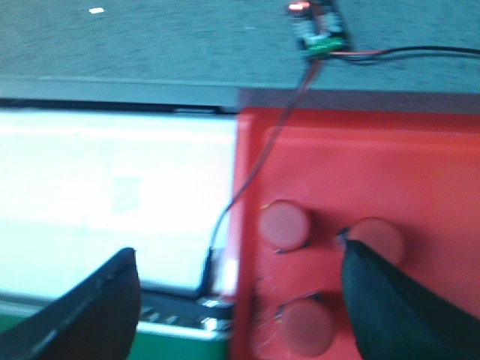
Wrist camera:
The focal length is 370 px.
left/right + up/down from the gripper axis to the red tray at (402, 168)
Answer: 14.3 centimeters right, then 4.4 centimeters down
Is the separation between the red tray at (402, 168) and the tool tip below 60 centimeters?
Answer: Yes
